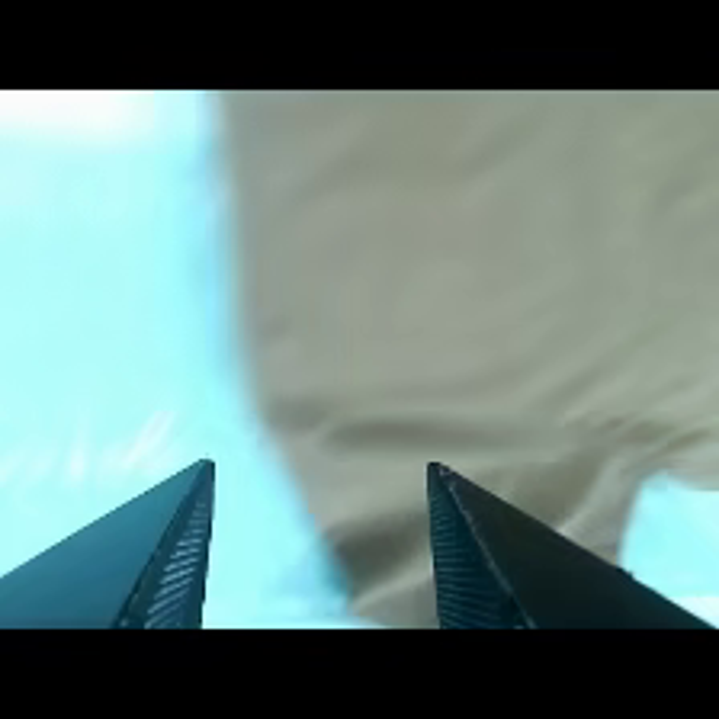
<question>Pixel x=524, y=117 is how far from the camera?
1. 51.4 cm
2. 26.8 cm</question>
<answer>2. 26.8 cm</answer>
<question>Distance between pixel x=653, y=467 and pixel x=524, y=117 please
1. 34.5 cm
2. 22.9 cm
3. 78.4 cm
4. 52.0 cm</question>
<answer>2. 22.9 cm</answer>
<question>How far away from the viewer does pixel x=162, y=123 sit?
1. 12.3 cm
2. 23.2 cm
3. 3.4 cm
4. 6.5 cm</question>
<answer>2. 23.2 cm</answer>
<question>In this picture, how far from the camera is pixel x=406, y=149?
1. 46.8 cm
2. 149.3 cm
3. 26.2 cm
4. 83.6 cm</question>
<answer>3. 26.2 cm</answer>
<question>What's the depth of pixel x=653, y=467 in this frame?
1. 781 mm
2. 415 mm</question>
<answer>2. 415 mm</answer>
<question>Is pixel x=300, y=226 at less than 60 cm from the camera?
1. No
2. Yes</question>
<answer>2. Yes</answer>
